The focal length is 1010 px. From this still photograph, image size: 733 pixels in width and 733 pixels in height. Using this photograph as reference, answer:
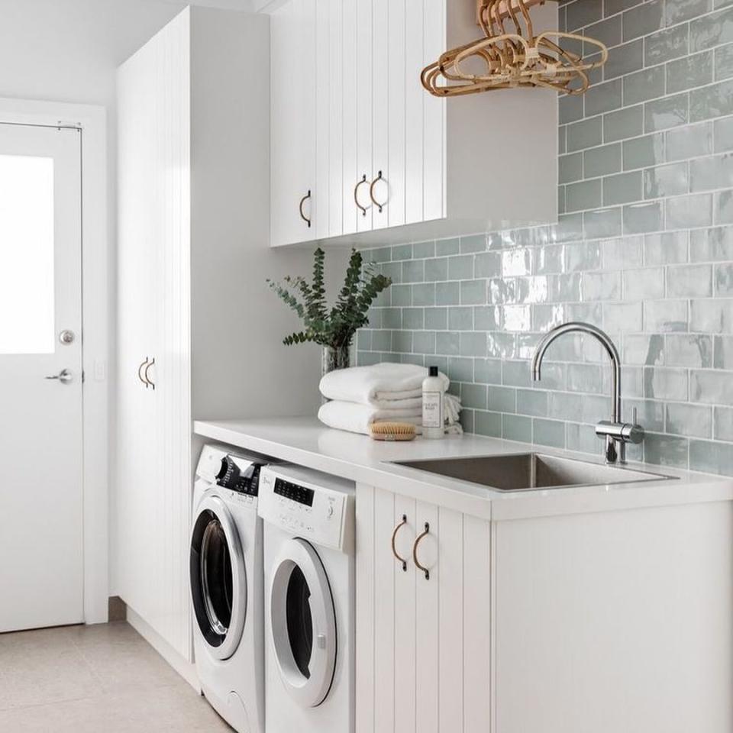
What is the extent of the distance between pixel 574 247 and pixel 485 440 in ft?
2.00

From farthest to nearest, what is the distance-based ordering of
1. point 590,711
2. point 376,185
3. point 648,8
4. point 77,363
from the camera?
point 77,363 → point 376,185 → point 648,8 → point 590,711

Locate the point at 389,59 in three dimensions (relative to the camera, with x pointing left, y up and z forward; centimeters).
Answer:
(-6, 82, 271)

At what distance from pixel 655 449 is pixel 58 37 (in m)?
3.05

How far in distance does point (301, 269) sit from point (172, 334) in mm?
515

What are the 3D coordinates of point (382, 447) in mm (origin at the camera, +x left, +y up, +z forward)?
(-44, -216, 2686)

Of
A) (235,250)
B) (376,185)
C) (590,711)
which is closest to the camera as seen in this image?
(590,711)

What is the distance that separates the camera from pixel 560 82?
2.35 meters

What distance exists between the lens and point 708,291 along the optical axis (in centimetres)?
220

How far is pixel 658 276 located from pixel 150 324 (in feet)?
6.97

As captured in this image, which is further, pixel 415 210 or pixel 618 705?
pixel 415 210

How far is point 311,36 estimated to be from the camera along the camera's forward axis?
10.4 ft

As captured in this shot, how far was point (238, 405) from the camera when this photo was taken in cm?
353

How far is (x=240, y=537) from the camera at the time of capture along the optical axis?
3018 mm

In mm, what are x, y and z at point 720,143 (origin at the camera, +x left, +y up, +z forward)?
(-755, 476, 2156)

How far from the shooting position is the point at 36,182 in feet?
13.6

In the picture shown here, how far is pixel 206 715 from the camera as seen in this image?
329 cm

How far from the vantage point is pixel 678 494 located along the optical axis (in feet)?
6.74

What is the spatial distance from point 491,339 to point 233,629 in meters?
1.16

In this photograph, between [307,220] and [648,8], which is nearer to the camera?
[648,8]

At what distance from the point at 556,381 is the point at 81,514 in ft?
7.83

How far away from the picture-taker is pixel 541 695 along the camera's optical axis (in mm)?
1916

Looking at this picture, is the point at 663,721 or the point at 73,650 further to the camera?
the point at 73,650
